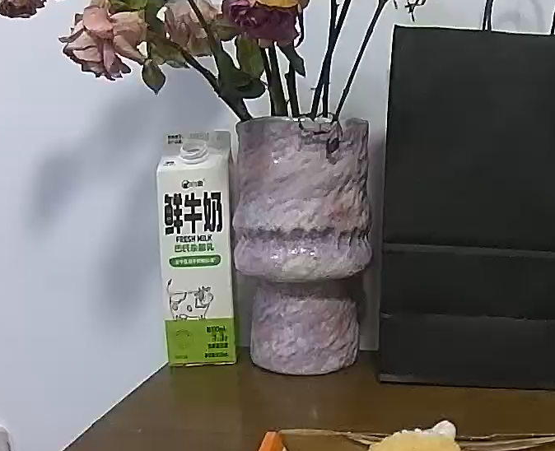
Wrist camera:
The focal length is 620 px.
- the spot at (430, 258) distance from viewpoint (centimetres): 53
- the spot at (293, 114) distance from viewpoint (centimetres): 55
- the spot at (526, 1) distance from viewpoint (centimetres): 59
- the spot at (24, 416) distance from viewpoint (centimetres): 83
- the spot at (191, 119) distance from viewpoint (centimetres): 71
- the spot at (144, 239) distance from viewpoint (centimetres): 74
